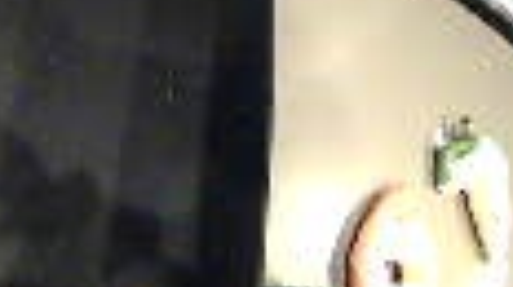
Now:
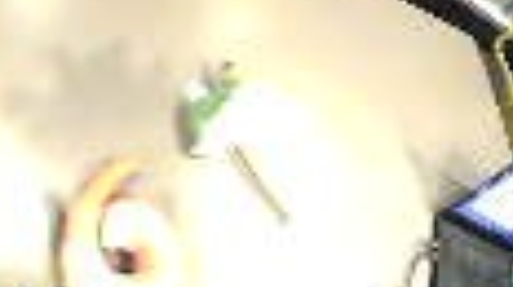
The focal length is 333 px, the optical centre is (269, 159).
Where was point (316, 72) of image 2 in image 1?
[503, 137]
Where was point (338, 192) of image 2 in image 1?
[511, 243]
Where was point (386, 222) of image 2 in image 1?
out of view
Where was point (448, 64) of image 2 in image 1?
out of view
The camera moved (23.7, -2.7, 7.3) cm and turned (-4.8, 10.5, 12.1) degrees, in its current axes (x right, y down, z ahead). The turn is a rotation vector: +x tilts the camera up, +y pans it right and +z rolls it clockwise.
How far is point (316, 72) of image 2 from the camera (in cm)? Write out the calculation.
In image 1: (503, 137)
Lens distortion: too large to triangulate
Depth by eye ~ 53.7 cm
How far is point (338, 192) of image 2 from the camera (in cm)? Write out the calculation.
In image 1: (511, 243)
Lens distortion: too large to triangulate
Depth by eye ~ 49.0 cm
